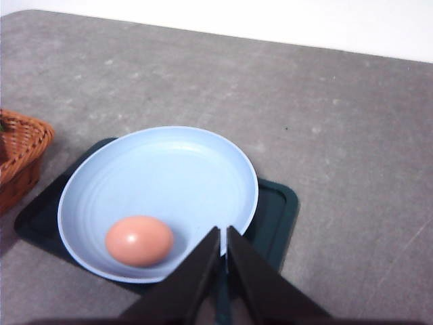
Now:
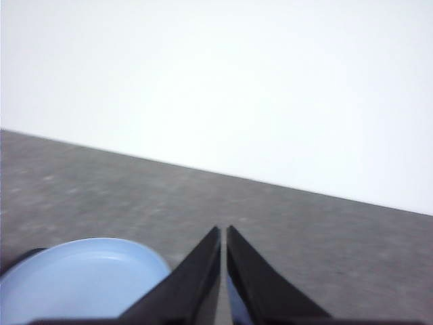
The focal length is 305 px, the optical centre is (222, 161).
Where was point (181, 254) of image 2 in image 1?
[262, 144]
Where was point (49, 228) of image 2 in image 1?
[117, 116]
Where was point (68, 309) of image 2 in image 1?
[147, 202]
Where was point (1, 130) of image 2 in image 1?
[56, 13]
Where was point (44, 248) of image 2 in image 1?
[115, 137]
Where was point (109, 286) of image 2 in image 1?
[187, 178]
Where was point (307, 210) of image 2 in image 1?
[421, 86]
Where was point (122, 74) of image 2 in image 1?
out of view
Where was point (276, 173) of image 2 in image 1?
[379, 40]
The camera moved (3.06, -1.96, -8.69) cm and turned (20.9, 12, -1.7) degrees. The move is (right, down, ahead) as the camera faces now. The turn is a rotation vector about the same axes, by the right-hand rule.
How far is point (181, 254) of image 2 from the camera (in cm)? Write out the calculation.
In image 1: (262, 144)
Lens distortion: small
With the camera's turn undone = (262, 144) rotated by (-20.9, -12, 1.7) degrees = (196, 259)
Disparity in x = 196 - 181 = 15 px
Pixels from centre = 196 - 222 = -26 px
Depth = (focal length * move right - pixels from centre * move ahead) / disparity = (305 * 3.06 - (-26) * (-8.69)) / 15 = (933.3 - 225.94) / 15 = 707.36 / 15 = 47.2 cm
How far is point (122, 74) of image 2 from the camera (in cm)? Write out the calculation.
In image 1: out of view, so can't triangulate
Depth by eye ~ 71.0 cm
